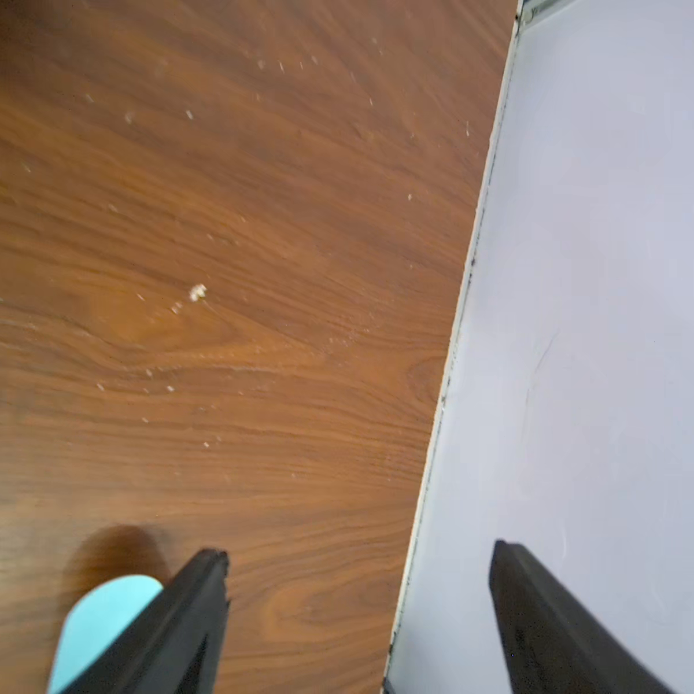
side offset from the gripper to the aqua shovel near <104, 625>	left 5.1 in
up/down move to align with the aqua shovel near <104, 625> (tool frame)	down 4.9 in
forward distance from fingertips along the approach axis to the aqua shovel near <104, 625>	2.3 in
